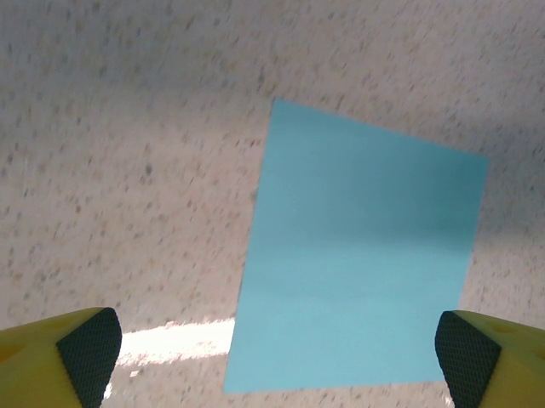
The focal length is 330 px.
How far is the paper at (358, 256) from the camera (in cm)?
23.9
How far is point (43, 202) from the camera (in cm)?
16.8
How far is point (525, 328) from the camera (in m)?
0.07
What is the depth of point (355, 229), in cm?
23.3
